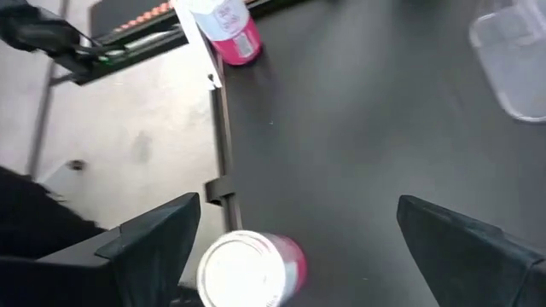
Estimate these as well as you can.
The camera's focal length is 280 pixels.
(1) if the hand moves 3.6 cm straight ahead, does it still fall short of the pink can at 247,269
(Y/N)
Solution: Y
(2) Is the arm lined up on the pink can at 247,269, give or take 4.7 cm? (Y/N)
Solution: N
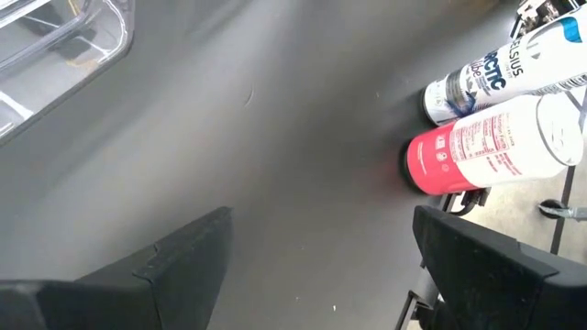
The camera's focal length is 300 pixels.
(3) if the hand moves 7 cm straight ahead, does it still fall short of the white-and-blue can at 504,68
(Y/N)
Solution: Y
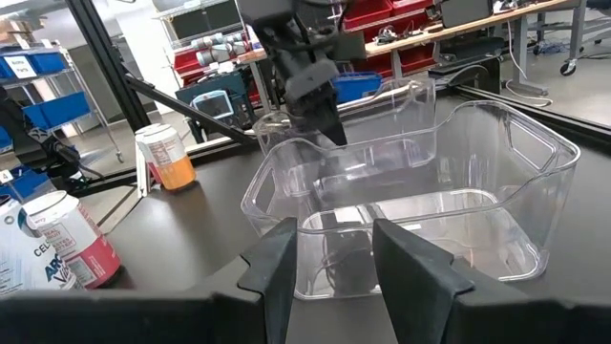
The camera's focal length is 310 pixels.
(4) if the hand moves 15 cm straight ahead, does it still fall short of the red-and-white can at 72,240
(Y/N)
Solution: Y
